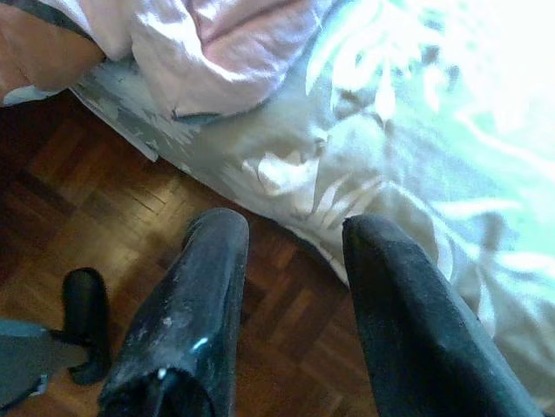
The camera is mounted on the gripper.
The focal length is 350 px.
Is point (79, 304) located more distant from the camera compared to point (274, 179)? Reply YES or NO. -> YES
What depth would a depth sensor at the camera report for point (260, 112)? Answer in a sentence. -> Relative to the camera, point (260, 112) sits at a depth of 10in.
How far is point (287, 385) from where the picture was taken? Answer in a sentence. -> In this image, the depth of point (287, 385) is roughly 27in.
